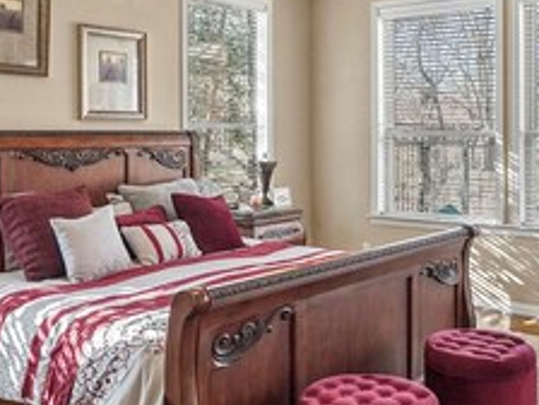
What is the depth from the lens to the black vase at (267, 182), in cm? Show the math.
Edges: (267, 159), (267, 206)
True size across the line of sight ≈ 35.5 cm
Apparent size = 206 - 159 = 47 px
Focal length ≈ 730 px
Depth = focal length * true size / apparent size = 730 * 35.5 / 47 = 551.4 cm
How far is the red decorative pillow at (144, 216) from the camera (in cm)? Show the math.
Edges: (117, 220), (171, 215)
True size across the line of sight ≈ 30.2 cm
Apparent size = sqrt((171 - 117)^2 + (220 - 215)^2) = 54 px
Depth = focal length * true size / apparent size = 730 * 30.2 / 54 = 408.3 cm
